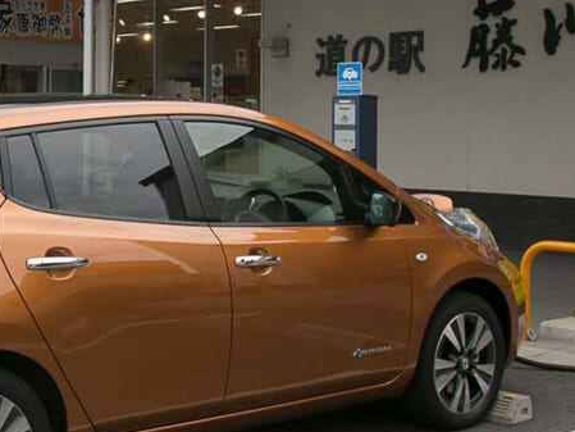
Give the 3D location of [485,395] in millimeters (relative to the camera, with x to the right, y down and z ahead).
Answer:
(978, 888, 5749)

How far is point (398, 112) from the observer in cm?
1379

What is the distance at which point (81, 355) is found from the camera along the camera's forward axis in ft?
13.2

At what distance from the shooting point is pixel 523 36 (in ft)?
41.2

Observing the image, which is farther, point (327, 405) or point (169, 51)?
point (169, 51)

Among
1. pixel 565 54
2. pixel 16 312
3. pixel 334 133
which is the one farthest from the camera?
pixel 565 54

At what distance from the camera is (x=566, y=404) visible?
250 inches

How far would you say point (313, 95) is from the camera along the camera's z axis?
48.0ft

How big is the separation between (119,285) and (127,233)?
219 mm

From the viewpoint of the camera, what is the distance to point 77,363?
4.02 meters

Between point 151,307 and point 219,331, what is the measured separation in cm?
36

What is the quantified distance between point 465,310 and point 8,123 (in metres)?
2.53

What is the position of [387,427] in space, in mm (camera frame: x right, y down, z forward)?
(489, 1052, 5715)

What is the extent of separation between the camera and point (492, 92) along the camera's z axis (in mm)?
12923

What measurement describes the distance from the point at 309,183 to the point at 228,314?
912 millimetres

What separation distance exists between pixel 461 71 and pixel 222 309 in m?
9.22

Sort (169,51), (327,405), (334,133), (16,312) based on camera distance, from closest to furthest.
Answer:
1. (16,312)
2. (327,405)
3. (334,133)
4. (169,51)

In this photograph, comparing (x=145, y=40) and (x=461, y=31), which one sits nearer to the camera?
(x=461, y=31)

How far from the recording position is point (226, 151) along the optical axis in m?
4.88

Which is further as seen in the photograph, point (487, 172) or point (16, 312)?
point (487, 172)

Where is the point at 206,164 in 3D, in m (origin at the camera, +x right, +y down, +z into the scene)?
(-0.34, -0.22, 4.70)

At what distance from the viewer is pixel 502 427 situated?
19.1 feet

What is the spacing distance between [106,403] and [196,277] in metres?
0.61
